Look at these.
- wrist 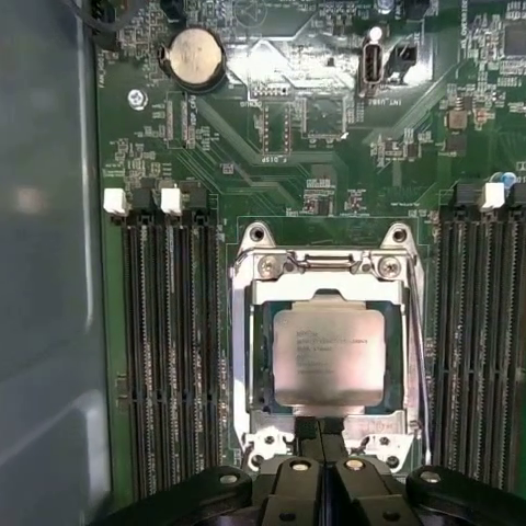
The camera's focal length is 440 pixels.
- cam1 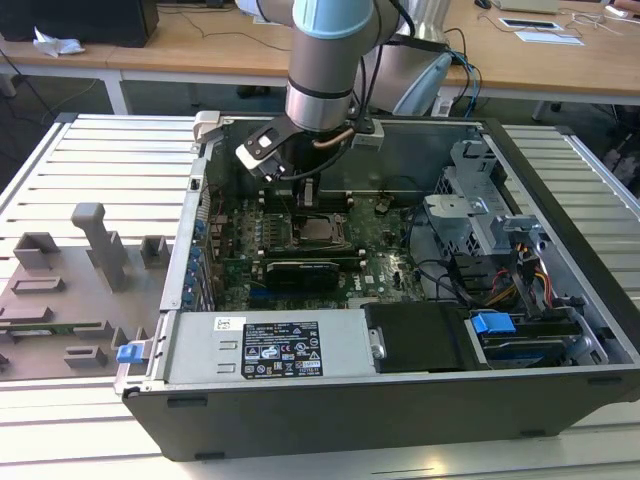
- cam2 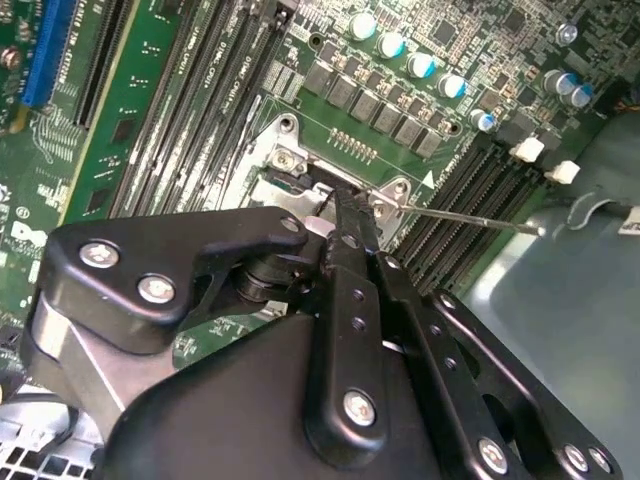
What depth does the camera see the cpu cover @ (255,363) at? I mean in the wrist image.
approx. 176 millimetres

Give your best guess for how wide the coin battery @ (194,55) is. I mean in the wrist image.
approx. 24 millimetres

